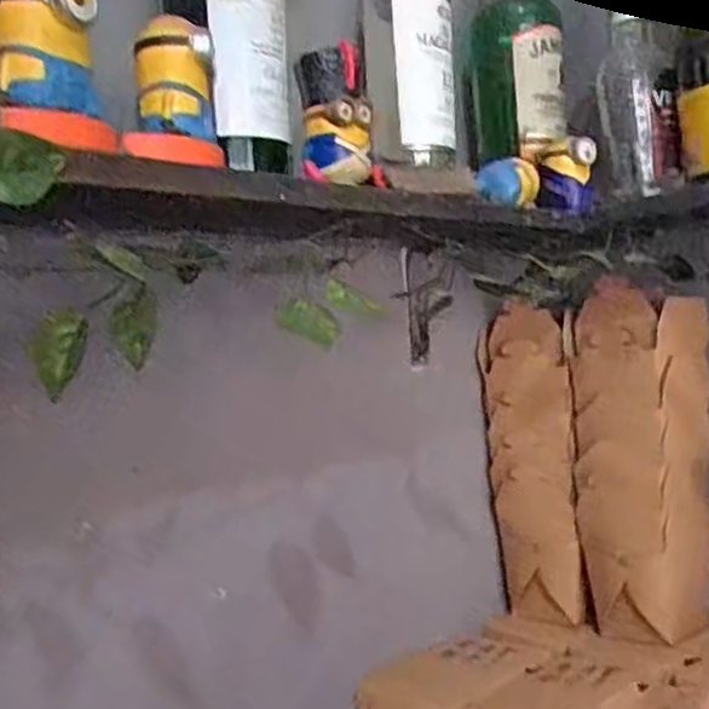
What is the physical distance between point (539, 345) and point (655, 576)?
0.218m

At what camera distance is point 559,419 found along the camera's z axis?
2.432ft

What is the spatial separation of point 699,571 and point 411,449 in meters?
0.284

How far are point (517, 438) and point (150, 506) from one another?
0.373 metres

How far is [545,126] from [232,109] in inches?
14.16

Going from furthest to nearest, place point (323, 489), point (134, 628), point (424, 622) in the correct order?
point (424, 622), point (323, 489), point (134, 628)

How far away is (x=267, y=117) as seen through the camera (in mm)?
509

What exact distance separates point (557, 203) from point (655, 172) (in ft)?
0.277

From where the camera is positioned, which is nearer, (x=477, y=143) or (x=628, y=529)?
(x=628, y=529)

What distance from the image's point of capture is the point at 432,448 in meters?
0.730

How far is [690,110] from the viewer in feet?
2.163

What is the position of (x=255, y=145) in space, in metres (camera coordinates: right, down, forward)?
(-0.062, -0.130, 0.514)

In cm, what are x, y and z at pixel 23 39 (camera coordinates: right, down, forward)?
(-13.7, -13.0, 34.0)

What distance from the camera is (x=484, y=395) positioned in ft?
2.568

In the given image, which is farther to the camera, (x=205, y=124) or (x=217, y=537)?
(x=217, y=537)

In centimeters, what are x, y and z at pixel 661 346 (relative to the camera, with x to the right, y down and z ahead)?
(25.5, -0.7, 68.4)

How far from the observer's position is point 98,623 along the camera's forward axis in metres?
0.502

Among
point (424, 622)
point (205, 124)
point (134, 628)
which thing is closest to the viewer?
point (205, 124)

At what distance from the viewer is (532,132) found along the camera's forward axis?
0.722 metres

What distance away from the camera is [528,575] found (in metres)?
0.762

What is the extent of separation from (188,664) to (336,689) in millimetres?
146

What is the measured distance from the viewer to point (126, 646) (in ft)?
1.722

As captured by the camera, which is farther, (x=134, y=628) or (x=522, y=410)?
(x=522, y=410)
